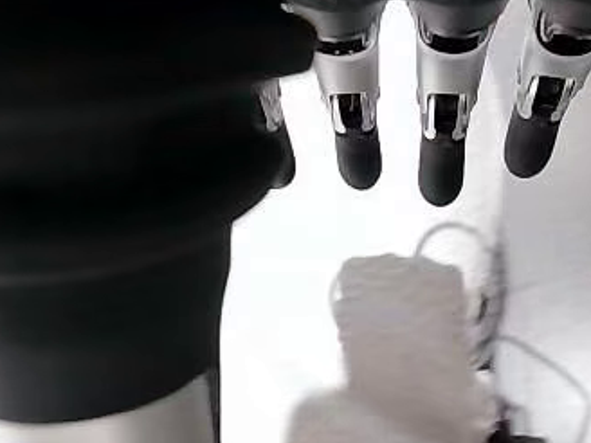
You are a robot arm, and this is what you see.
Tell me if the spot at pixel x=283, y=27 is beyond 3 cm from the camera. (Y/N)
Y

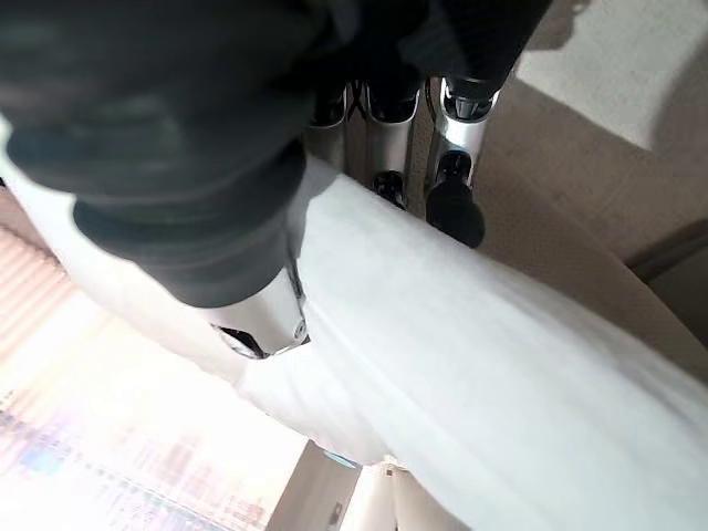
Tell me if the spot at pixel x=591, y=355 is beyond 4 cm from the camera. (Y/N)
Y

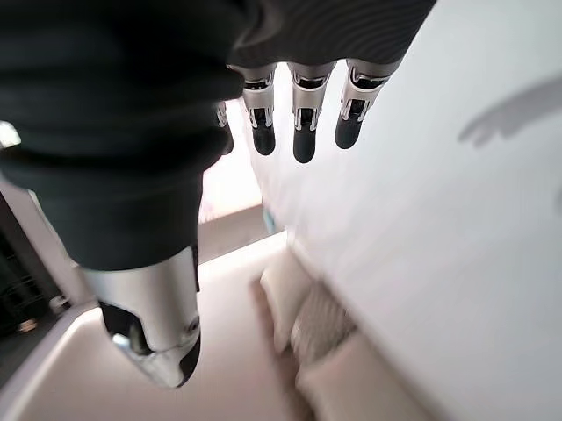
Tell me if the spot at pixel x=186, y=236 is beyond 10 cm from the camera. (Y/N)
N

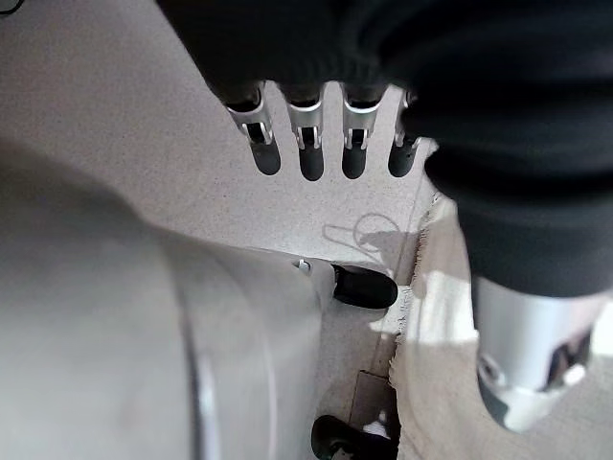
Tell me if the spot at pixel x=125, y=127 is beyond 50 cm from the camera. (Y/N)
Y

